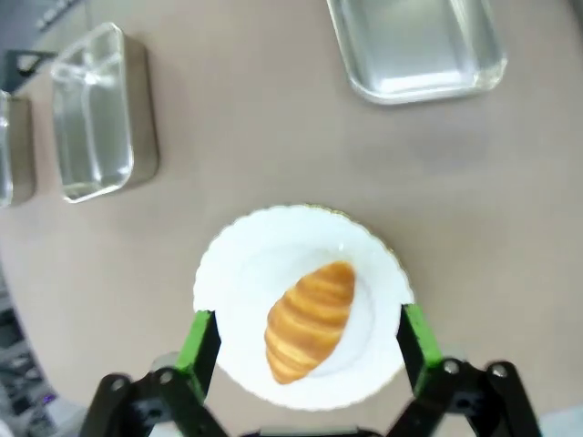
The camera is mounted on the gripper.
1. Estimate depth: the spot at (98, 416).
In camera coordinates, the spot at (98, 416) has a depth of 3.0 inches.
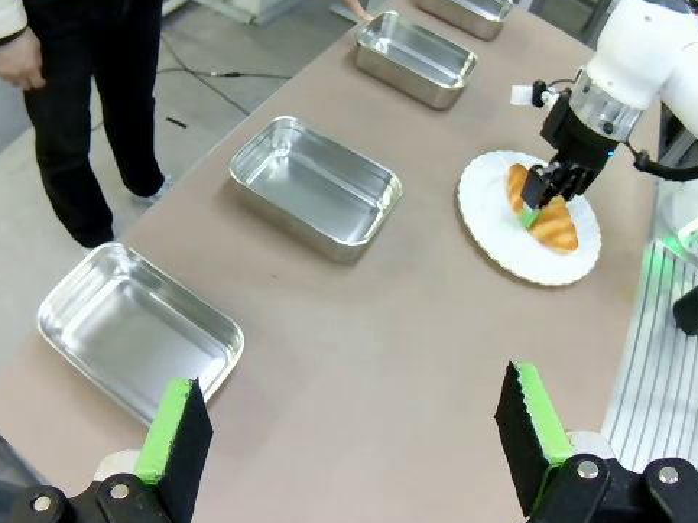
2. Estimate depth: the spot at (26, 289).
In camera coordinates, the spot at (26, 289) has a depth of 54.1 inches.
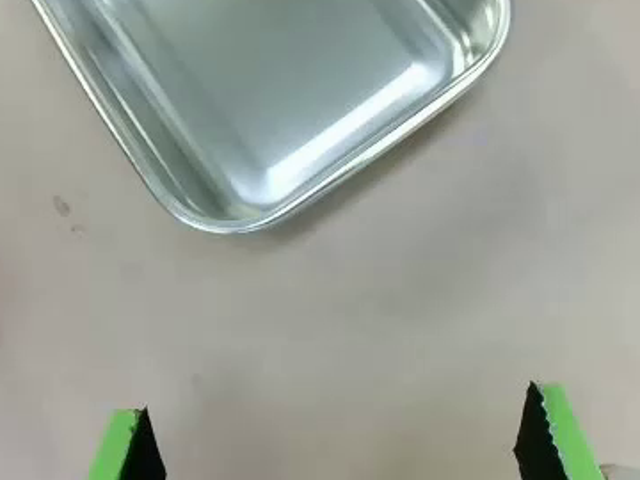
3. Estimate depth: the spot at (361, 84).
In camera coordinates, the spot at (361, 84) has a depth of 9.3 inches.
